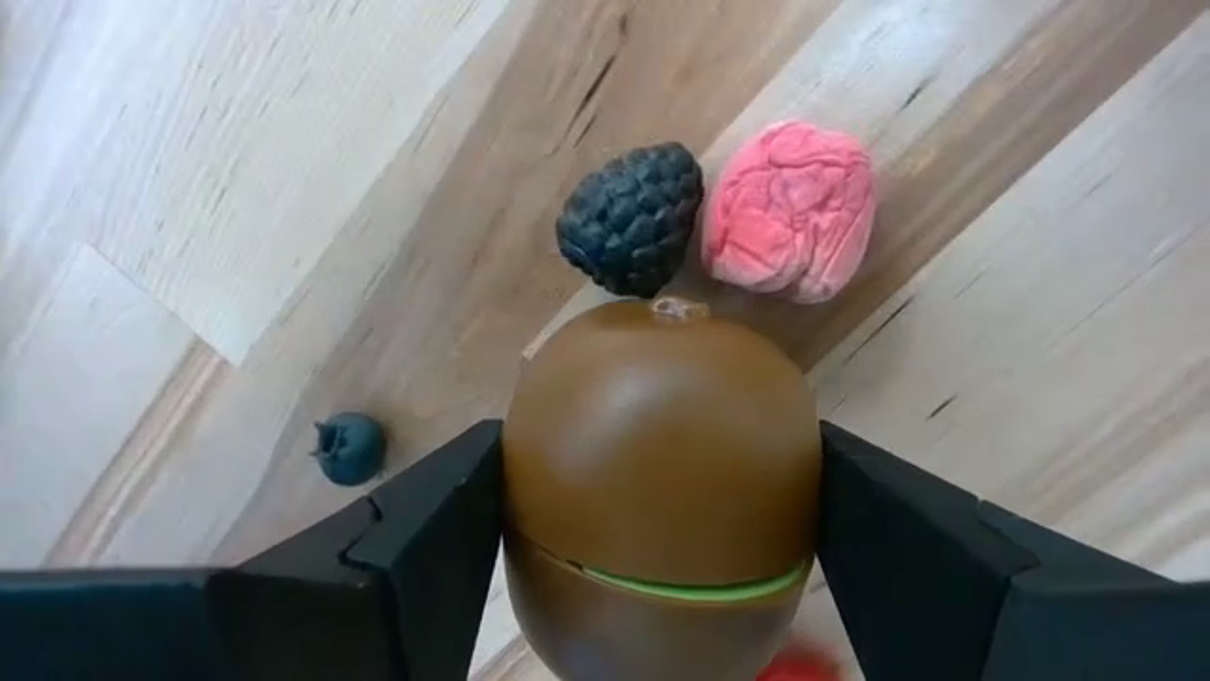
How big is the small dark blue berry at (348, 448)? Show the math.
Physical span ≈ 1.5 cm
Opposite edges: (348, 413), (348, 485)
Span in the image = 485 - 413 = 72 px
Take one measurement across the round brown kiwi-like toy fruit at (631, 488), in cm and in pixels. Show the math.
Physical span ≈ 4.8 cm
Opposite edges: (505, 488), (817, 488)
Span in the image = 817 - 505 = 312 px
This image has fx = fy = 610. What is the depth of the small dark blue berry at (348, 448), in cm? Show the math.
Depth = focal length × physical span / span in the image = 610 × 1.5 / 72 = 12.7 cm
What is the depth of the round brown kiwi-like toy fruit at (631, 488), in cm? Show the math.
Depth = focal length × physical span / span in the image = 610 × 4.8 / 312 = 9.4 cm
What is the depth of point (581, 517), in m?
0.09
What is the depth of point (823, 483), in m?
0.10
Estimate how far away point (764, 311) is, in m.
0.12
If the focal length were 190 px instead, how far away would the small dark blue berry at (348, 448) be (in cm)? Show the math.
Depth = focal length × physical span / span in the image = 190 × 1.5 / 72 = 4.0 cm
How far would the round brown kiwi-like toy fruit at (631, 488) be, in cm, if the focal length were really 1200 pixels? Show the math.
Depth = focal length × physical span / span in the image = 1200 × 4.8 / 312 = 18.5 cm
